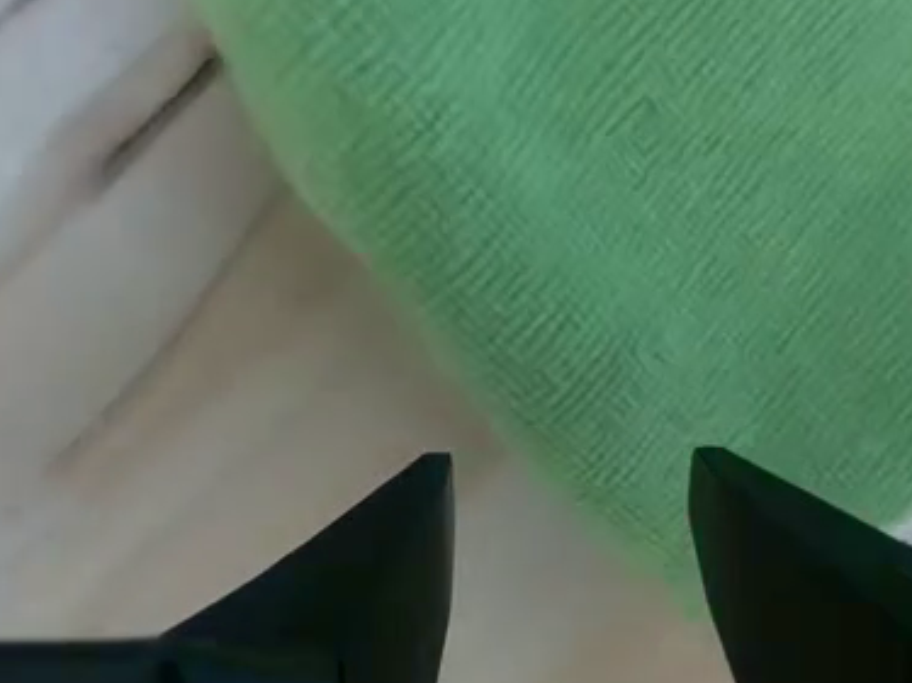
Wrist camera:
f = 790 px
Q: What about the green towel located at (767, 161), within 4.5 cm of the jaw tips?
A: No.
